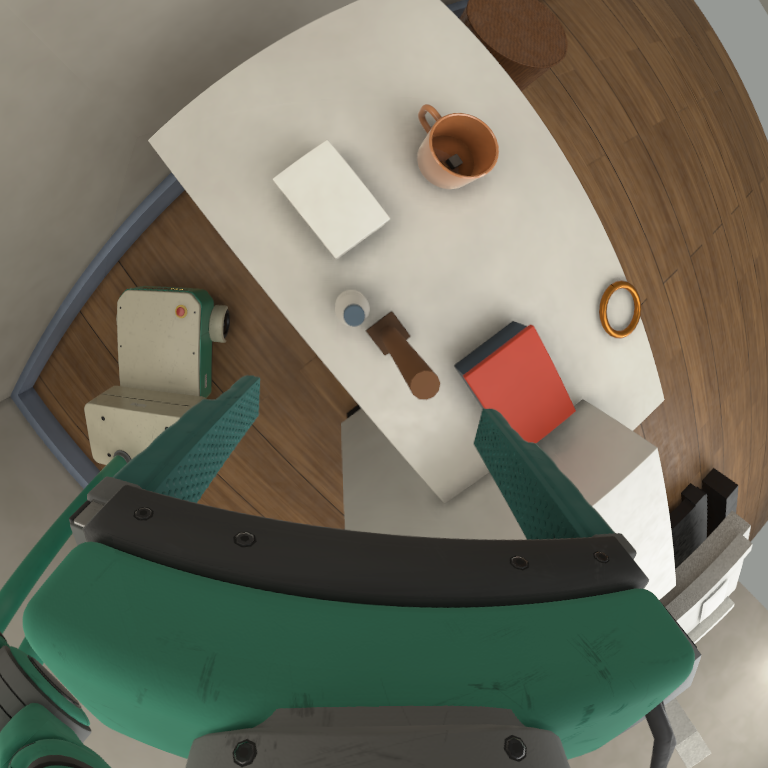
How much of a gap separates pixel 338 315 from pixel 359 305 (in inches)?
2.03

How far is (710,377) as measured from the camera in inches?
69.81

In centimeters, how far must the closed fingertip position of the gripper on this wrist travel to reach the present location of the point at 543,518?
11.4

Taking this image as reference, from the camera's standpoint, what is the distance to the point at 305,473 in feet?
5.254

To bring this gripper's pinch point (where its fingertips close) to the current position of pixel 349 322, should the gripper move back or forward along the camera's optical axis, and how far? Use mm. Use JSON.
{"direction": "forward", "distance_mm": 223}

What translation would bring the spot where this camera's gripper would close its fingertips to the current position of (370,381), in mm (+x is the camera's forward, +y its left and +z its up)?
(386, 14, 20)

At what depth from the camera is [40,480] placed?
3.705ft

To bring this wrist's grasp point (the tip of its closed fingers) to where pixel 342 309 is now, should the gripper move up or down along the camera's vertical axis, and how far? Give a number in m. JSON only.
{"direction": "up", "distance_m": 0.112}

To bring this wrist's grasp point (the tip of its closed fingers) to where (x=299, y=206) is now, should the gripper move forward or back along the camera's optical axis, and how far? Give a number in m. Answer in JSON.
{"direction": "forward", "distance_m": 0.216}

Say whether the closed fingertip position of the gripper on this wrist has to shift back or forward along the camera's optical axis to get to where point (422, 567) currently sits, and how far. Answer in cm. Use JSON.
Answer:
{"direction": "back", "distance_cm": 14.1}

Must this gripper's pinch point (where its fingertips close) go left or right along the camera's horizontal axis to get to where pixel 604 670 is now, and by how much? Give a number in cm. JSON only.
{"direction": "right", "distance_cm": 4.5}

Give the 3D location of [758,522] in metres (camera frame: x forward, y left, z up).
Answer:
(2.748, -4.975, -1.840)

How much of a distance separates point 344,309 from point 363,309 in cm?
3.0

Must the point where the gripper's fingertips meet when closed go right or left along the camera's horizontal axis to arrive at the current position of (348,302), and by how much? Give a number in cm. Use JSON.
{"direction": "left", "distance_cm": 3.8}

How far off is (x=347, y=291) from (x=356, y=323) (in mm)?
101

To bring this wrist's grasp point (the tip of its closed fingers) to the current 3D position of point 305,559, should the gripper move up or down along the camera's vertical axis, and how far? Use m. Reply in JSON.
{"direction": "down", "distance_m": 0.018}

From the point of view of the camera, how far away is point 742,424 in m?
2.003

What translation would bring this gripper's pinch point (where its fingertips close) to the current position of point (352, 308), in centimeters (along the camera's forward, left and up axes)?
(21.8, 2.9, 10.6)

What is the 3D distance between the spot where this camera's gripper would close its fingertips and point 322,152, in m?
0.378

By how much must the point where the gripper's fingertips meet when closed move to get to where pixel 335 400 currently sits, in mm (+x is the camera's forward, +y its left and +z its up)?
(1301, 194, -52)
